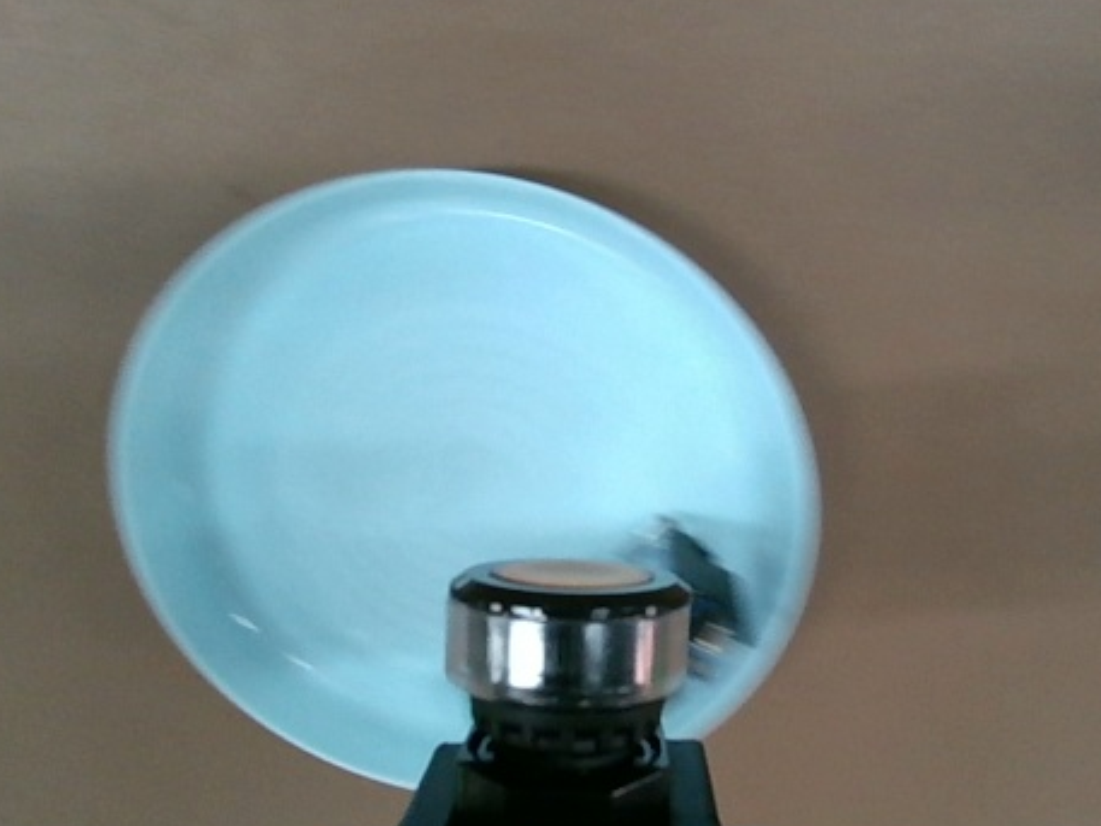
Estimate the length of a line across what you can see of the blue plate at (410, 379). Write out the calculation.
Real size ~ 18.9 cm
Edges: (118, 525), (799, 410)
Apparent size = sqrt((799 - 118)**2 + (525 - 410)**2) = 691 px
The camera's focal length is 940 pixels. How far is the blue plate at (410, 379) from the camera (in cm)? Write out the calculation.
Depth = focal length * real size / apparent size = 940 * 18.9 / 691 = 25.7 cm
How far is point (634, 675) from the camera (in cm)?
13.0
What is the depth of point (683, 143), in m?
0.230
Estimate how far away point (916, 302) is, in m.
0.242
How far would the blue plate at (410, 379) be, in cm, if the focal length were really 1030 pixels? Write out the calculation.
Depth = focal length * real size / apparent size = 1030 * 18.9 / 691 = 28.2 cm
